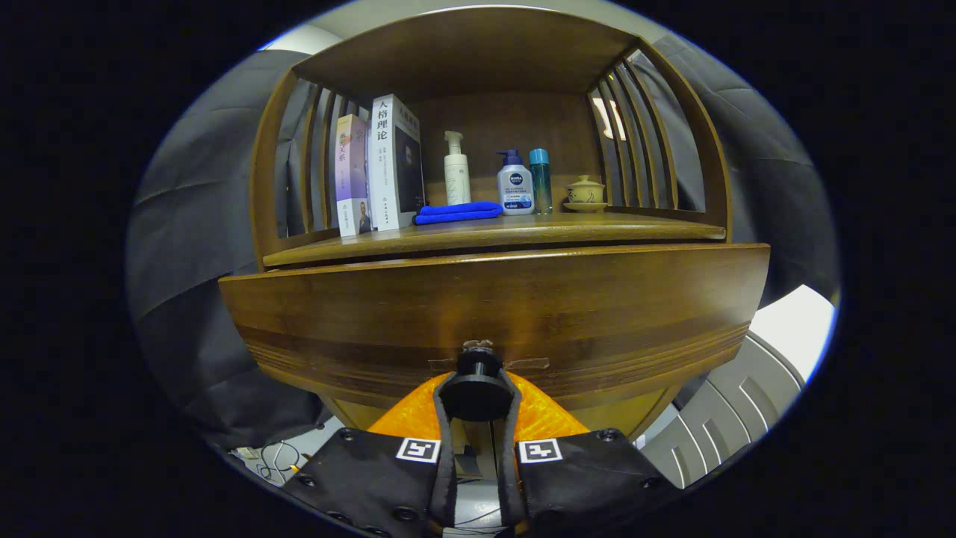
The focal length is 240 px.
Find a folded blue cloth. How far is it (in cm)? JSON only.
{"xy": [458, 213], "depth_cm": 35.6}
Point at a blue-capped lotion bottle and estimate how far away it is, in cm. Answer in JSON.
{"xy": [515, 185], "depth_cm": 38.9}
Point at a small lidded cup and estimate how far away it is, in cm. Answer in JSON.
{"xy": [585, 193], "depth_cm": 39.3}
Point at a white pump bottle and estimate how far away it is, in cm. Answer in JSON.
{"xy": [456, 169], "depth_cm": 38.9}
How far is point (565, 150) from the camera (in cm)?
45.0
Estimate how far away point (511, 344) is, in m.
0.14
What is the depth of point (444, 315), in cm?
13.3
